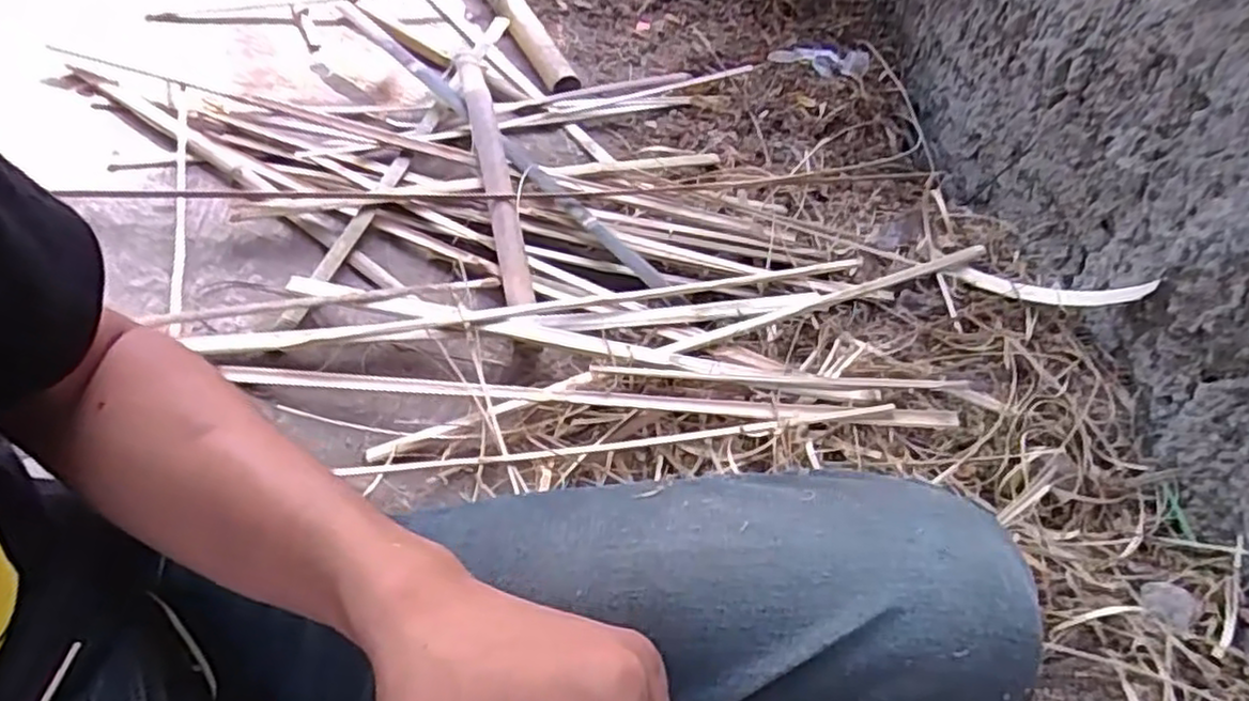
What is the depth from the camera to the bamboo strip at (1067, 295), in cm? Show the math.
Edge pixels: (948, 274), (1157, 288)
True size across the line of sight ≈ 28.6 cm
Size in pixels = √((1157 − 948)² + (288 − 274)²) = 209 px
Focal length ≈ 730 px
Depth = focal length × true size ÷ size in pixels = 730 × 28.6 ÷ 209 = 99.9 cm
